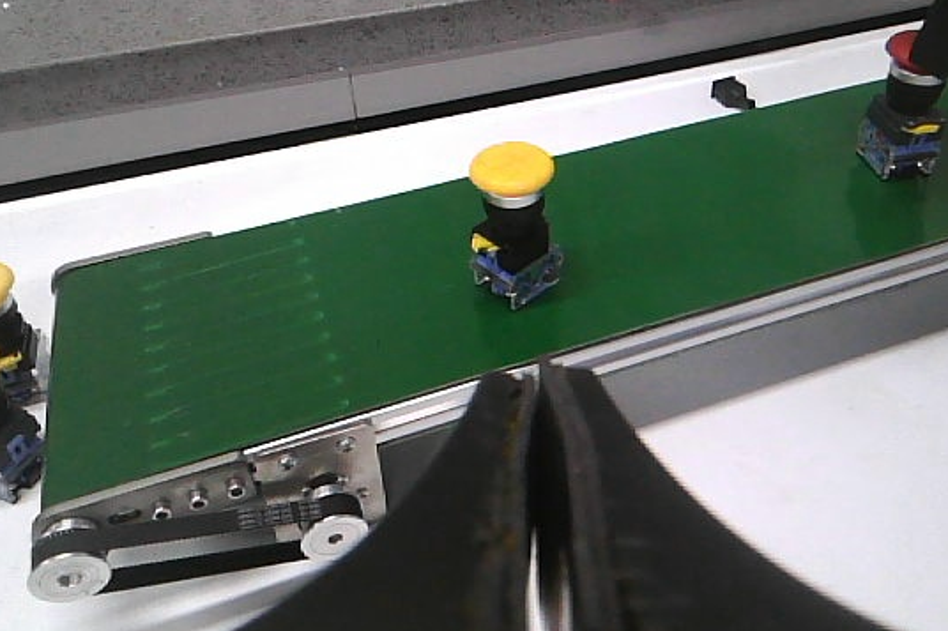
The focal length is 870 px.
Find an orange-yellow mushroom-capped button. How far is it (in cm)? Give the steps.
Pixel: (508, 170)
Edges: (469, 169), (554, 169)
Span in pixels = 554 − 469 = 85 px
Real span ≈ 3.7 cm
Depth = focal length × real span / span in pixels = 870 × 3.7 / 85 = 37.9 cm
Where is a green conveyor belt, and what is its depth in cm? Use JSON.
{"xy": [209, 347], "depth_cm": 40.2}
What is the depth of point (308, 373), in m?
0.387
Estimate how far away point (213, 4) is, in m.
0.638
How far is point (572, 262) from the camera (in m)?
0.442
